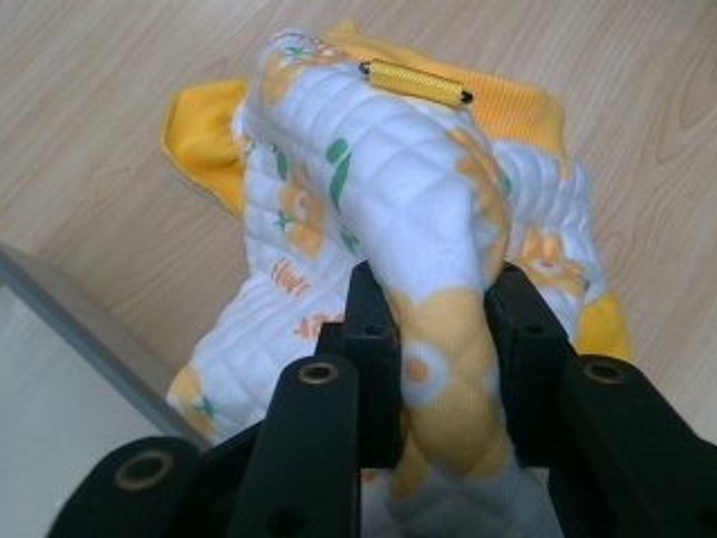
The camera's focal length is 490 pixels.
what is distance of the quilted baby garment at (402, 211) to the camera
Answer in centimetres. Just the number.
9
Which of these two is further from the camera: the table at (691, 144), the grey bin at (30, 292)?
table
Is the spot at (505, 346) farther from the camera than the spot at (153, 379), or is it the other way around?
spot at (153, 379)
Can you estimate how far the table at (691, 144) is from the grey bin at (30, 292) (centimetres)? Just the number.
35
